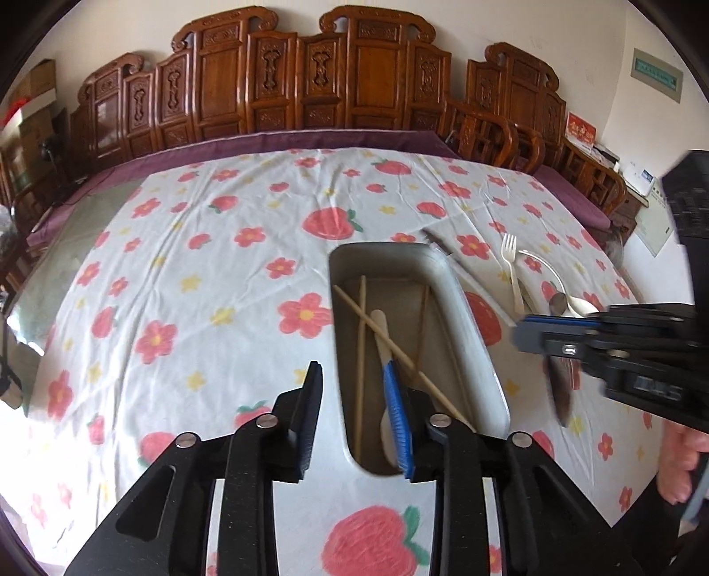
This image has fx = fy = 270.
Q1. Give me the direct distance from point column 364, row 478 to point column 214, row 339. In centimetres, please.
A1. 19.1 cm

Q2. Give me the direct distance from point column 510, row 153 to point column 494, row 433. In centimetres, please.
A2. 82.6 cm

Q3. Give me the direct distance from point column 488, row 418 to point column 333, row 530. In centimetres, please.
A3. 15.2 cm

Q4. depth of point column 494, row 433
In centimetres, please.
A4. 17.5 cm

